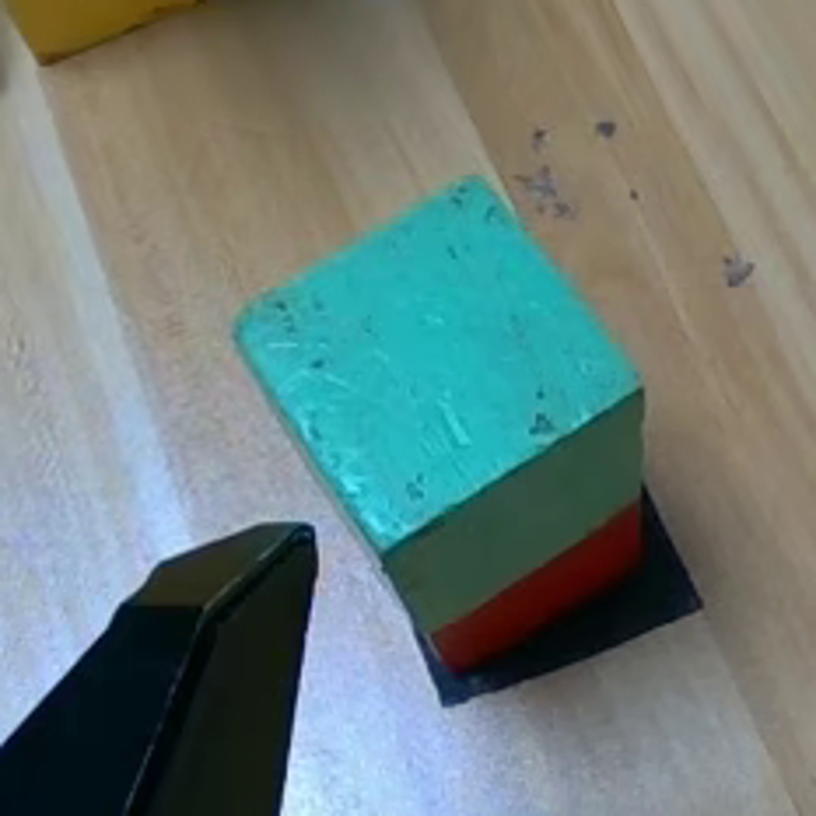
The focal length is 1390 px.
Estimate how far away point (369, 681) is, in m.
0.25
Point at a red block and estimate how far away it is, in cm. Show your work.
Location: (537, 590)
Endpoints: (444, 661), (639, 532)
Span in the image = sqrt((639 - 444)^2 + (661 - 532)^2) = 234 px
True span: about 4.0 cm
Depth = focal length * true span / span in the image = 1390 * 4.0 / 234 = 23.8 cm
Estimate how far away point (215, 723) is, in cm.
9.9
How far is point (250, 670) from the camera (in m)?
0.11
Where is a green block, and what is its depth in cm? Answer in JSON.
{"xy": [443, 404], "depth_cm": 18.2}
